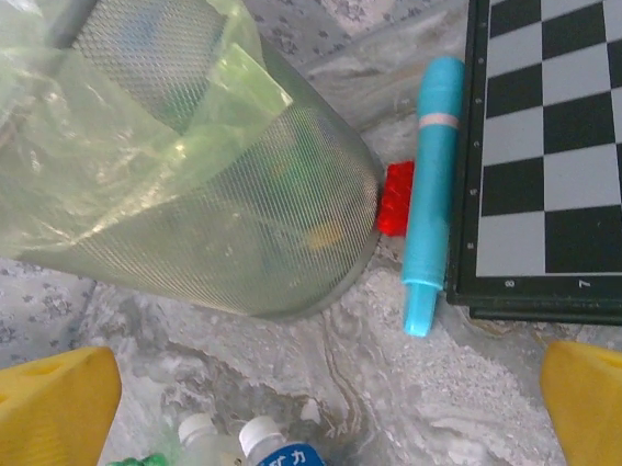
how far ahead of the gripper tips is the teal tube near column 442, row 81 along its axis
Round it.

around 30 cm

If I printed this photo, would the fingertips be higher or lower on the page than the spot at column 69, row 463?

higher

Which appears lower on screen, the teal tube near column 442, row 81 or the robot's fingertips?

the robot's fingertips

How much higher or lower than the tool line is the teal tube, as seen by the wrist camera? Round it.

up 1 cm

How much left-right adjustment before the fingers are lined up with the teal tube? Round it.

right 10 cm

